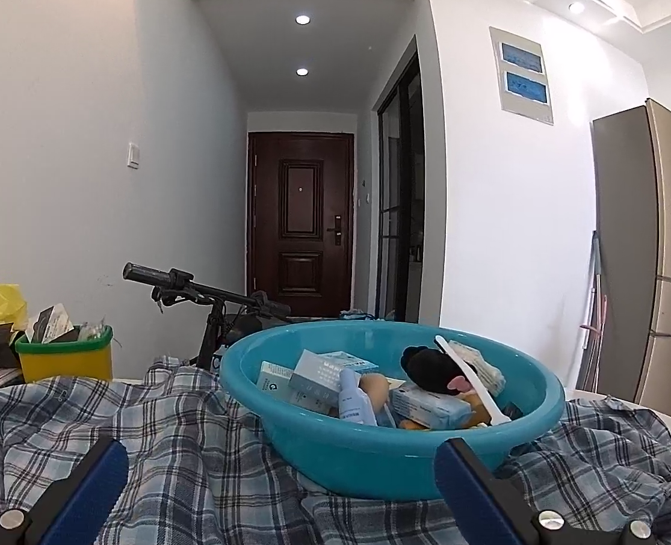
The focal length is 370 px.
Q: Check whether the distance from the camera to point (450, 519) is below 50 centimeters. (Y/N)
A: Y
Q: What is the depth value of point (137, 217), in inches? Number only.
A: 51.0
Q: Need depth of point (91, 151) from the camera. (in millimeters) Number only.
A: 917
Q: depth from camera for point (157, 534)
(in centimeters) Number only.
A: 16.8
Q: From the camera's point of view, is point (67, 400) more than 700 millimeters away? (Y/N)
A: N
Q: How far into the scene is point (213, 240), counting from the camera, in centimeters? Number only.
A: 262.7
